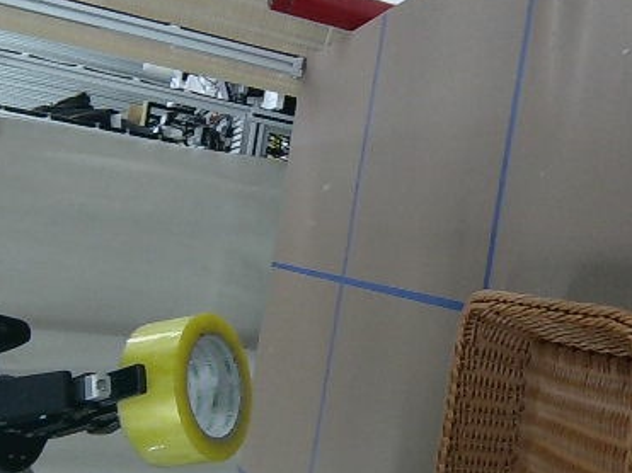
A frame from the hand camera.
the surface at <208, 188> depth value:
82 in
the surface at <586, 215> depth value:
25 in
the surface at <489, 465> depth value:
26 in
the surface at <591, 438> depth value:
23 in
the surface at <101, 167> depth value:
79 in
